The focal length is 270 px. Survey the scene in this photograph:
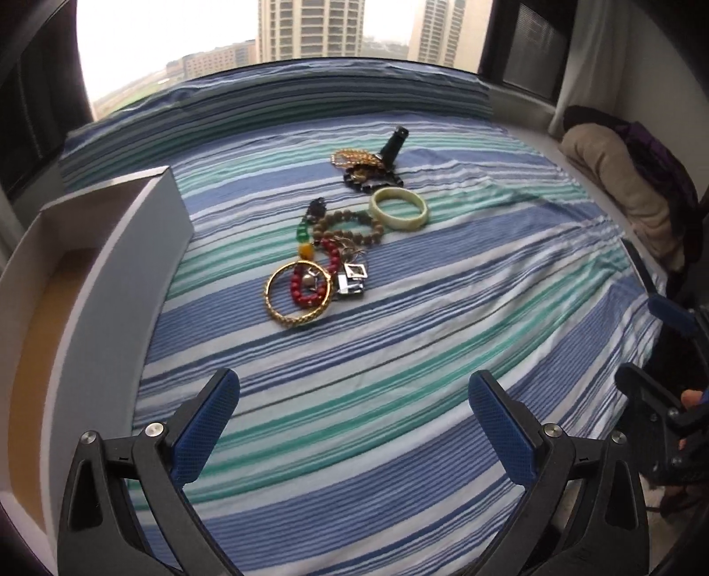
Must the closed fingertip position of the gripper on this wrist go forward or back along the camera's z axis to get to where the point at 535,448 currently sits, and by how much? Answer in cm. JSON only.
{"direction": "back", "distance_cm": 7.5}

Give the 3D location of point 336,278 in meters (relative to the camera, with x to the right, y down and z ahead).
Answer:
(-0.014, -0.014, 0.261)

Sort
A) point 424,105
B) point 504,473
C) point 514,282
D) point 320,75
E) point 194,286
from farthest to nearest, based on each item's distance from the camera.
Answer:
point 424,105, point 320,75, point 514,282, point 194,286, point 504,473

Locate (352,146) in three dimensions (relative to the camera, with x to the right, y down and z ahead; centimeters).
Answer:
(0.0, -26.2, 43.8)

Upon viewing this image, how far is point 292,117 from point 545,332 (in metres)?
0.611

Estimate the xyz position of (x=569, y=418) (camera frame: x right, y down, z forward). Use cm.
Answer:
(22.0, 12.7, 18.8)

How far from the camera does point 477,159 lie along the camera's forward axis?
1.509 ft

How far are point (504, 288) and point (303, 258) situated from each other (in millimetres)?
225

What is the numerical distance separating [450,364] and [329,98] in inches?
23.31

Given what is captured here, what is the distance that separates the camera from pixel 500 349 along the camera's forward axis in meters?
0.230

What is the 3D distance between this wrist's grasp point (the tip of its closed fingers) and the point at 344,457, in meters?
0.098

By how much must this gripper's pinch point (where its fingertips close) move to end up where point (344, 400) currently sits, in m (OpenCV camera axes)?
(-0.005, 0.049, 0.071)

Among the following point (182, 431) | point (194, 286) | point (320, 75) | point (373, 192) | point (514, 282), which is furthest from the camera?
point (320, 75)

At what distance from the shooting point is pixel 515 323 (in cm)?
25.1

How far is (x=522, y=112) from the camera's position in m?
0.719

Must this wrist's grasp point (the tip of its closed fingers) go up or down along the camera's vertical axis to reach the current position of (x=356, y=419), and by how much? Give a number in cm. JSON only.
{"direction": "down", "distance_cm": 6.2}

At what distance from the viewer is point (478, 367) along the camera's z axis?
0.723ft

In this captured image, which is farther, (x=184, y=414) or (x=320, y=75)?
(x=320, y=75)

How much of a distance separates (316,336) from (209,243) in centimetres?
17.7

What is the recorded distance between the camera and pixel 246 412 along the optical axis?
18.9 cm

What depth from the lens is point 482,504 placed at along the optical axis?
15.0 centimetres

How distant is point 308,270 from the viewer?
10.56 inches

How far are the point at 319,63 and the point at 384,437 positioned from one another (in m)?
0.704

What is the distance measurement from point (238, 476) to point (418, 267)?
25.9 cm

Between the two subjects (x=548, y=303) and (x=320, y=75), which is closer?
(x=548, y=303)

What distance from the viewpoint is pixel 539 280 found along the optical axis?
287 millimetres
